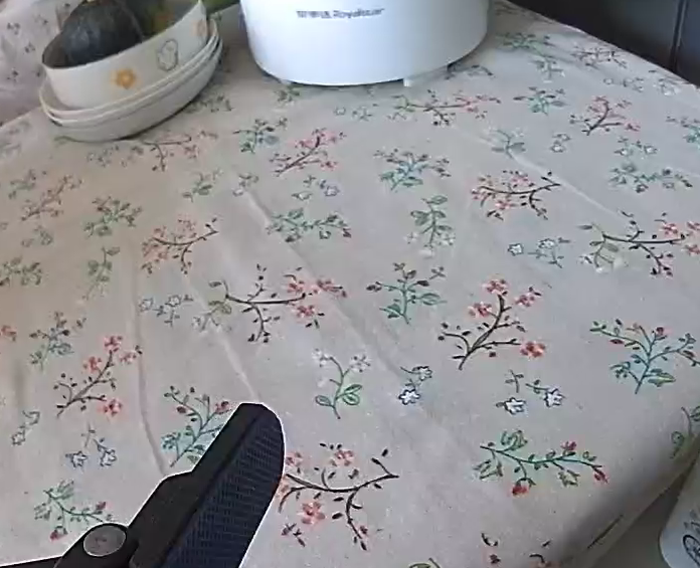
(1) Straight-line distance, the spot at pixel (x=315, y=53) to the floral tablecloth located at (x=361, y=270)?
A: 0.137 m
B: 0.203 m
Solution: B
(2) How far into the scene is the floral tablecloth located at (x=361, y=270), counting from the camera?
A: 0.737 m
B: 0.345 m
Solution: B
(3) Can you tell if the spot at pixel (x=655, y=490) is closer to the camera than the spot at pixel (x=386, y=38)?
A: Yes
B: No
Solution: A
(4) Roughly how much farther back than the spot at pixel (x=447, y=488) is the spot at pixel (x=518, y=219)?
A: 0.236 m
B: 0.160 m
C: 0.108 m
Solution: C
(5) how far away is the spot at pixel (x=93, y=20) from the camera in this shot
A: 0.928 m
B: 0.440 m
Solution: B
